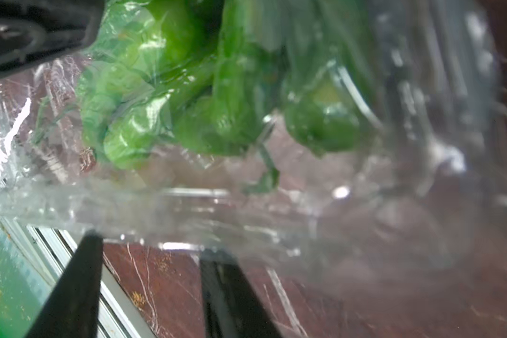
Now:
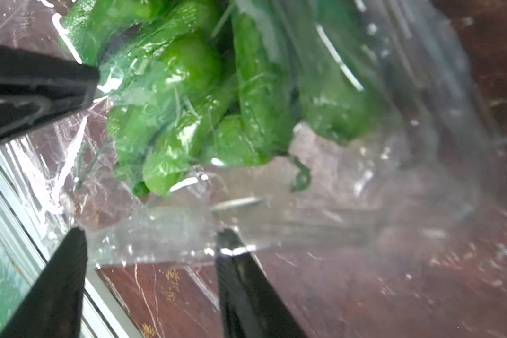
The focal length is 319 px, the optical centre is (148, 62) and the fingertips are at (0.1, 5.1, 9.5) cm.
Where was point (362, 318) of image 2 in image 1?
[362, 295]
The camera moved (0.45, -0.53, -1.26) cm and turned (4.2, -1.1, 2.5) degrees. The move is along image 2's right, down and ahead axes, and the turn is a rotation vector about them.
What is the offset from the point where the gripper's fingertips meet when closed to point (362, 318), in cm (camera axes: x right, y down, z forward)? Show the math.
Same point in image 1: (362, 295)
Lens distortion: small
Corrected for the turn = (362, 295) rotated by (-4.2, 1.1, -2.5) degrees = (395, 326)
Disparity in x = 395 - 362 = 33 px
Pixels from centre = 395 - 148 = 247 px
Depth = (focal length * move right - pixels from centre * move ahead) / disparity = (319 * 0.45 - 247 * (-1.26)) / 33 = (143.55 - (-311.22)) / 33 = 454.77 / 33 = 13.8 cm
Right of the camera ≈ 9.3 cm
Down from the camera ≈ 10.4 cm
From the fingertips = (right, down, depth) - fingertips = (9.3, 10.4, 13.8) - (0.1, 5.1, 9.5) = (9.2, 5.3, 4.3) cm
If I closed now, would that point be between the fingertips? no
